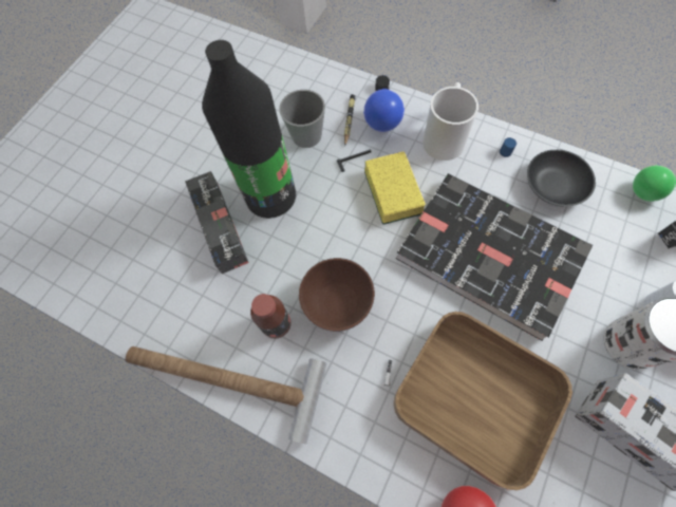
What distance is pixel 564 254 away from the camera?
68.2 centimetres

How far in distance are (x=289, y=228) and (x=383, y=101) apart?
0.263 meters

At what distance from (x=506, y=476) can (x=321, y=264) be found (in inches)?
14.87

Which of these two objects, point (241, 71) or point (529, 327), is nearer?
point (241, 71)

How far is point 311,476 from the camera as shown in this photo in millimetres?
1441

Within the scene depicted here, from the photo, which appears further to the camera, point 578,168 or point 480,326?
point 578,168

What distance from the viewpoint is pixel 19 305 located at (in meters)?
1.709

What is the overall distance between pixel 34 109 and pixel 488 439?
0.984 meters

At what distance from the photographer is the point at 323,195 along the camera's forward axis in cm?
76.8

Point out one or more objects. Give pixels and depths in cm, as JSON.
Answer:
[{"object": "bowl", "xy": [336, 294], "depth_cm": 69.6}, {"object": "cup", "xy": [303, 113], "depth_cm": 80.4}, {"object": "sponge", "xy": [394, 188], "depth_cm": 72.8}, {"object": "ball", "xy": [654, 183], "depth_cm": 69.5}]

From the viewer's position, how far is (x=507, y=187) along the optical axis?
759mm

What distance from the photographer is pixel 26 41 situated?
225.1 centimetres

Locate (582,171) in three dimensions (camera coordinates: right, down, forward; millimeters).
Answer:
(405, -135, 747)

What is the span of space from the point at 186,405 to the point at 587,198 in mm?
1373

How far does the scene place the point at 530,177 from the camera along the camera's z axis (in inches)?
29.45

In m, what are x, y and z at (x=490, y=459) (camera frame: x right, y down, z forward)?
(0.202, 0.274, 0.599)

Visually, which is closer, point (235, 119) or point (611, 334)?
point (235, 119)

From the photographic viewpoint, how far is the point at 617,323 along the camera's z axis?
627 mm
